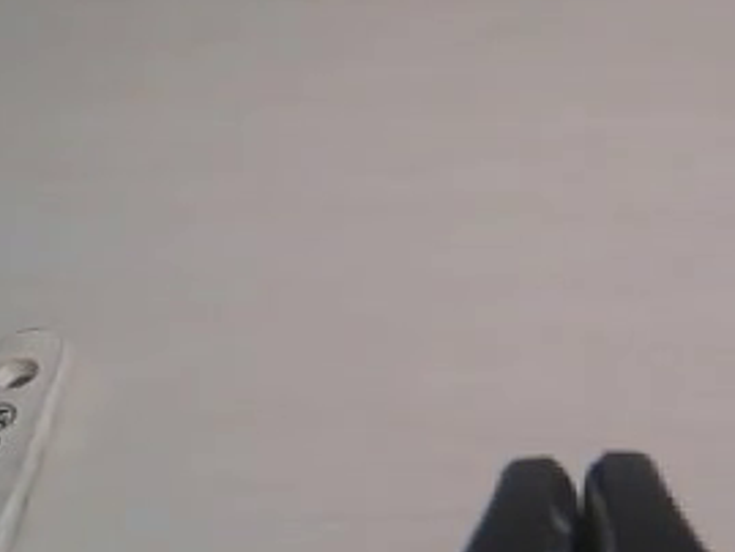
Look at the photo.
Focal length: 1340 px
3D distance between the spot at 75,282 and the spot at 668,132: 0.226 metres.
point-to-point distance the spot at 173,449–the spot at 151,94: 0.230 metres.
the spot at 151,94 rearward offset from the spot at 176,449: 0.187 metres.
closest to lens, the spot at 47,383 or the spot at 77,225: The spot at 47,383.
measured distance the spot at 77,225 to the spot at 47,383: 0.093 metres.
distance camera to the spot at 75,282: 0.490 metres.
